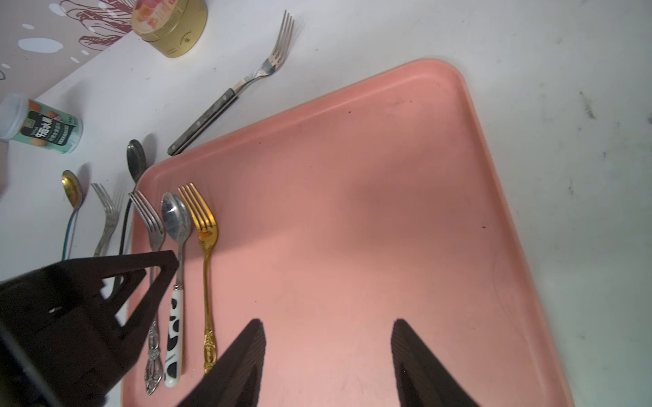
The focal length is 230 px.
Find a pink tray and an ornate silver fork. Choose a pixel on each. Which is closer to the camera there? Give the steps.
Pink tray: pixel (351, 192), depth ≈ 20.7 cm
Ornate silver fork: pixel (112, 211), depth ≈ 31.9 cm
Comparison: 20.7 < 31.9
Closer: pink tray
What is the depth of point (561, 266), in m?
0.151
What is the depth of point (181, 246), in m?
0.261
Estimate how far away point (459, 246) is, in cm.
17.1
